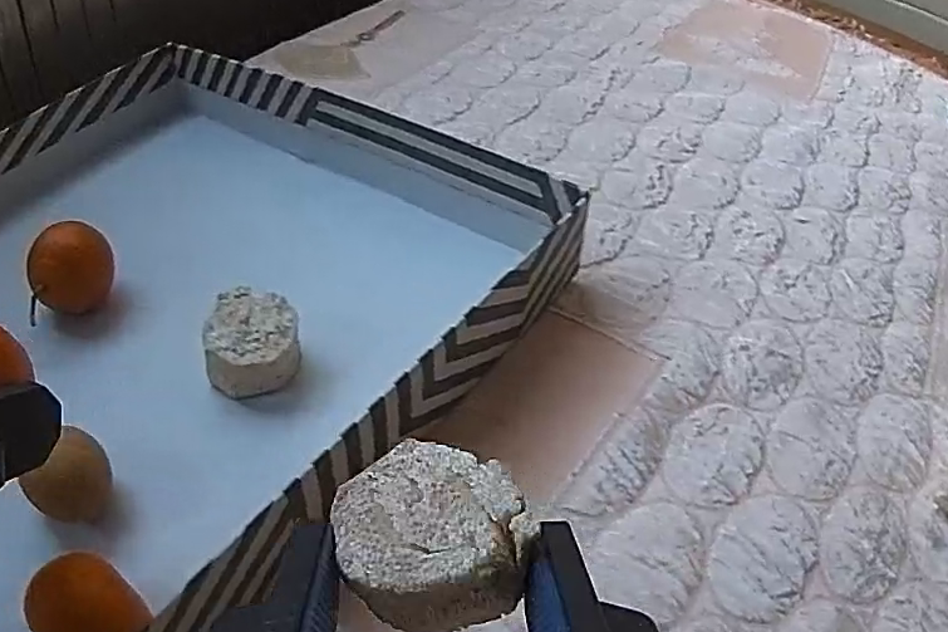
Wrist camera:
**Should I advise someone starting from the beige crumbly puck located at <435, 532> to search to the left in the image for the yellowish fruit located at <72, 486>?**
yes

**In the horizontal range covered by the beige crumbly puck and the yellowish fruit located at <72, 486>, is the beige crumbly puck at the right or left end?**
right

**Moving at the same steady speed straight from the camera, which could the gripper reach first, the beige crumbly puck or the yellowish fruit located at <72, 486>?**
the beige crumbly puck

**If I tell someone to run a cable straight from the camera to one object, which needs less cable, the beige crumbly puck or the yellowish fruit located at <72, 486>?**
the beige crumbly puck

